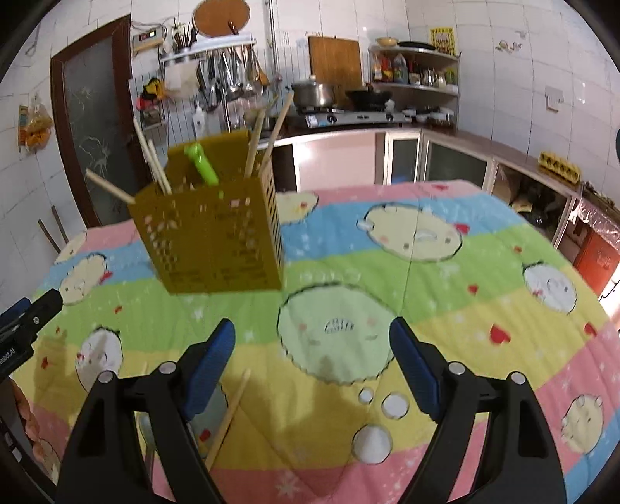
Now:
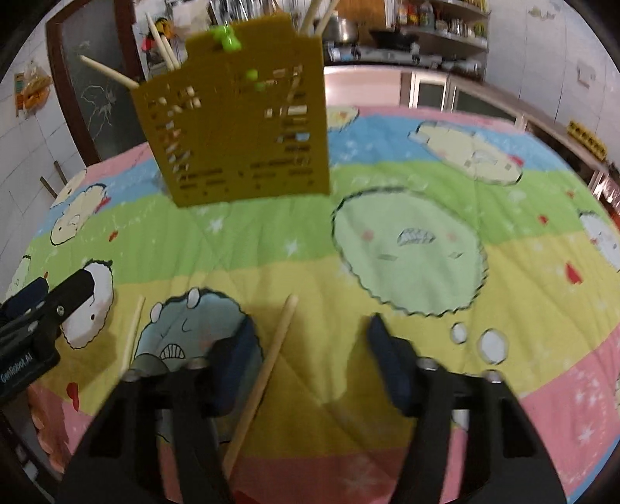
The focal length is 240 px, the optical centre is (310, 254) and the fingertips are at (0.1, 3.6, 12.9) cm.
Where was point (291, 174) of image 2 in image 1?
[251, 276]
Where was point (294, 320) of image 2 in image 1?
[248, 385]
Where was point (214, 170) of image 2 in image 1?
[194, 271]
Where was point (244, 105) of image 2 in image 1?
[212, 227]
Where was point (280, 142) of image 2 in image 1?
[239, 255]
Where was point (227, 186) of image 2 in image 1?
[205, 283]
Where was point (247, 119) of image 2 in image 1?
[215, 238]
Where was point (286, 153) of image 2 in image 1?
[245, 263]
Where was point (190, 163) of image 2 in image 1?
[176, 264]
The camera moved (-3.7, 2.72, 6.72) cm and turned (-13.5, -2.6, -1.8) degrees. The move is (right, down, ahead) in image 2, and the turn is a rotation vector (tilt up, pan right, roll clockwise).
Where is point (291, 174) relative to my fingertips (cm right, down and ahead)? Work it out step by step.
Match in image 1: (251, 276)
Lens distortion: too large to triangulate
Estimated depth ≈ 18.4 cm
Right of the camera ≈ -1.5 cm
Down from the camera ≈ -6.4 cm
From the fingertips = (right, down, depth) - fingertips = (-1.5, -6.4, 18.4) - (0.1, 3.6, 12.9) = (-1.6, -10.0, 5.5) cm
Between the fingers? no
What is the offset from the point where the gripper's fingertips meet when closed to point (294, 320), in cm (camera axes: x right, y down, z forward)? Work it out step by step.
Match in image 1: (248, 385)
Lens distortion: too large to triangulate
Estimated depth ≈ 12.7 cm
Right of the camera = (x - centre x) × depth / focal length = (294 - 310) × 12.7 / 240 = -0.8 cm
Down from the camera = (y - centre y) × depth / focal length = (320 - 254) × 12.7 / 240 = 3.5 cm
From the fingertips = (right, down, depth) - fingertips = (-0.8, 3.5, 12.7) - (0.1, 3.6, 12.9) = (-0.9, -0.1, -0.2) cm
Between the fingers? yes
